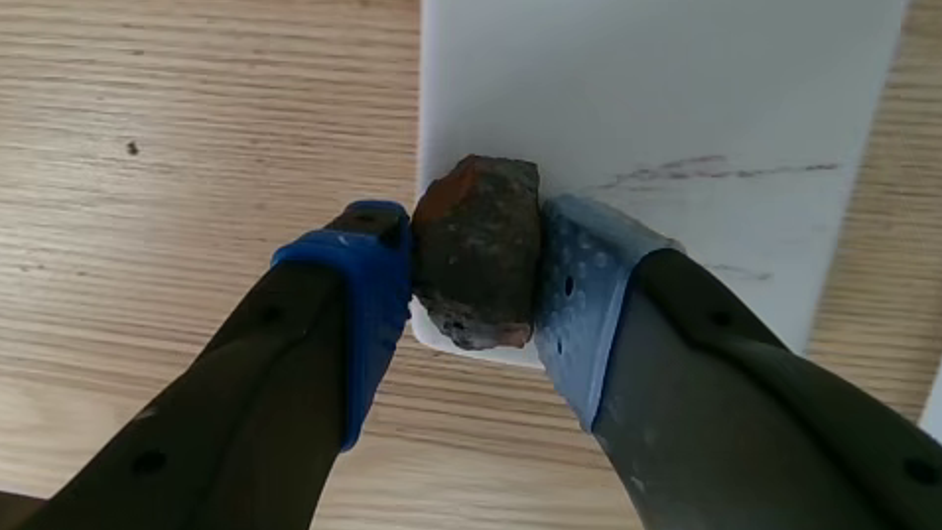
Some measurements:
The estimated width of the small mineral is 0.021 m.
